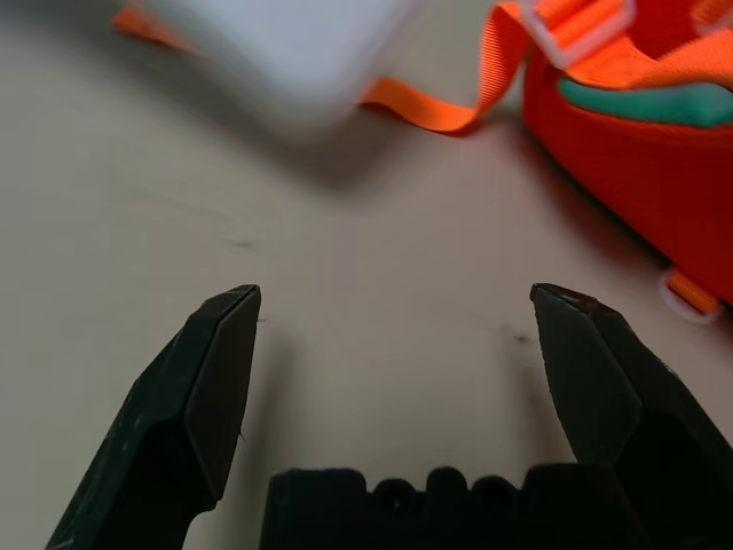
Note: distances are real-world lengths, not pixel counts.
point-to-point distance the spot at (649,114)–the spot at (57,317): 0.20 metres
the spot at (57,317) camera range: 0.14 metres
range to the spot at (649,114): 0.14 metres
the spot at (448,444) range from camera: 0.14 metres
